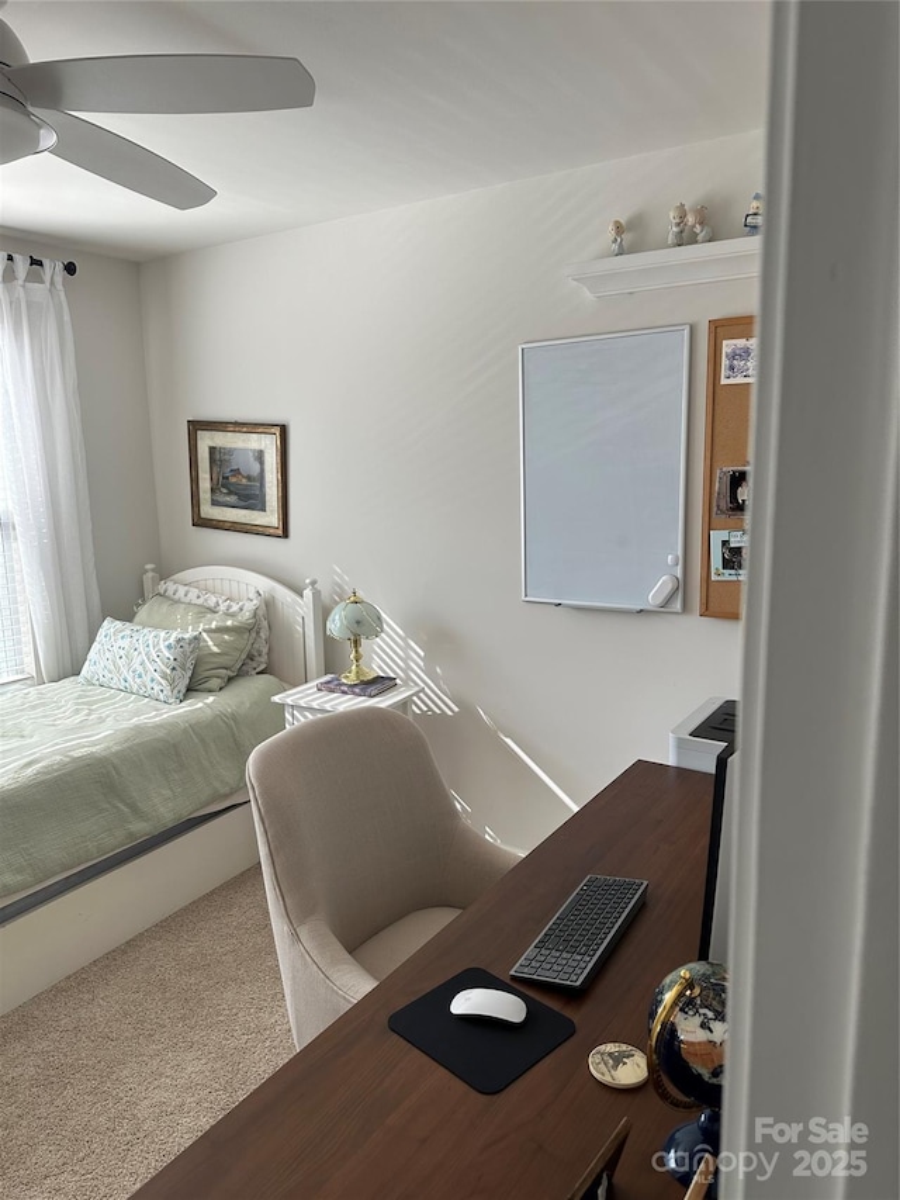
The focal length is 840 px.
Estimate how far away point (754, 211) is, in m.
2.478
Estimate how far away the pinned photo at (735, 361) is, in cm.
260.5
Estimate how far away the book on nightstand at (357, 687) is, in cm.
336.9
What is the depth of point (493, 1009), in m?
1.193
